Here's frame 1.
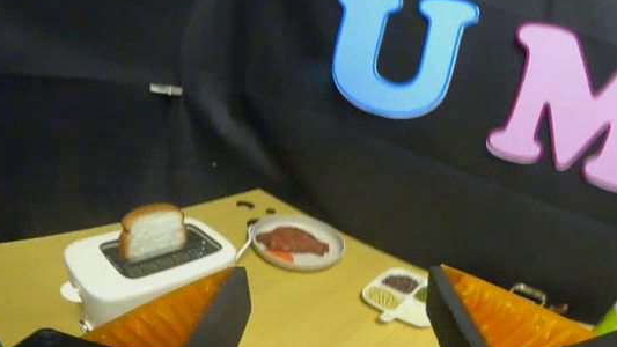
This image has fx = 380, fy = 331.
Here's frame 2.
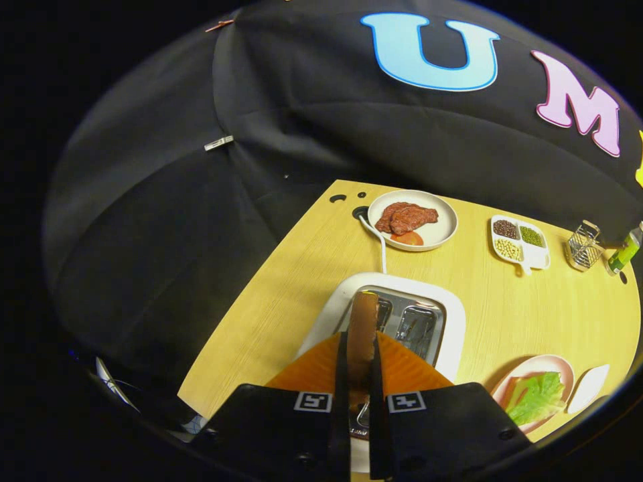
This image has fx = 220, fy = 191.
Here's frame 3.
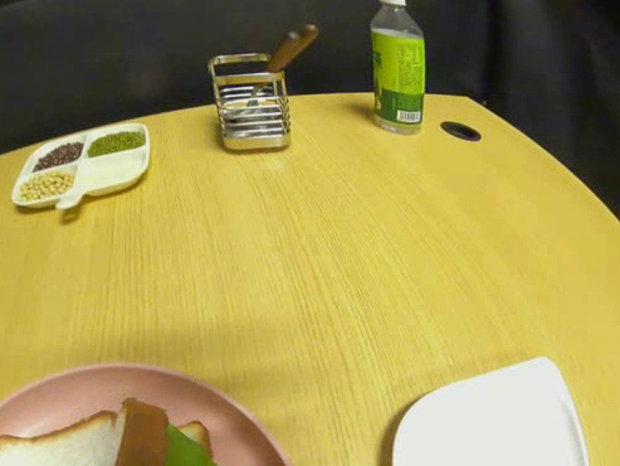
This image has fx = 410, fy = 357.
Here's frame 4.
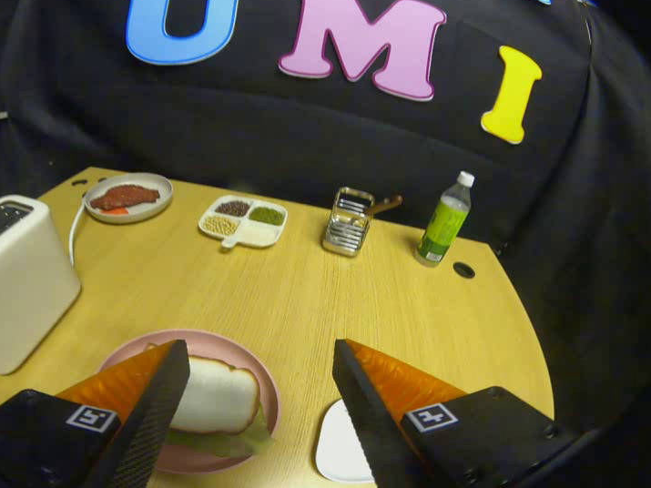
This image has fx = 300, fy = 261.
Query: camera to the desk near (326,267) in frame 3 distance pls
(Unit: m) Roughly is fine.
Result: 0.31
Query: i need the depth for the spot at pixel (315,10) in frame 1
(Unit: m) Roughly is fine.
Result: 0.86
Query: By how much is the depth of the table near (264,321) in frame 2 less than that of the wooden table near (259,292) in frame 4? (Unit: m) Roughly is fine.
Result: 0.07
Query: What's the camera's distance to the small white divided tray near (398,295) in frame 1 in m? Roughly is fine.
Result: 0.66
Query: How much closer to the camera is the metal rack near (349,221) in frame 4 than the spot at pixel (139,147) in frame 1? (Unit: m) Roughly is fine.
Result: 0.53
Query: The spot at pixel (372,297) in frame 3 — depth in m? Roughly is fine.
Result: 0.29
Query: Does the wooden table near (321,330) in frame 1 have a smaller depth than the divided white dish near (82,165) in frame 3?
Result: no
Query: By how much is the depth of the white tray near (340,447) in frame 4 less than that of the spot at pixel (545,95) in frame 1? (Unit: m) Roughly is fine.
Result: 0.34
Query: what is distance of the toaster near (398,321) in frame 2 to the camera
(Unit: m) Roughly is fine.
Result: 0.16
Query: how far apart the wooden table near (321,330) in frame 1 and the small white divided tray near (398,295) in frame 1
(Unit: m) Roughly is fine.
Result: 0.18
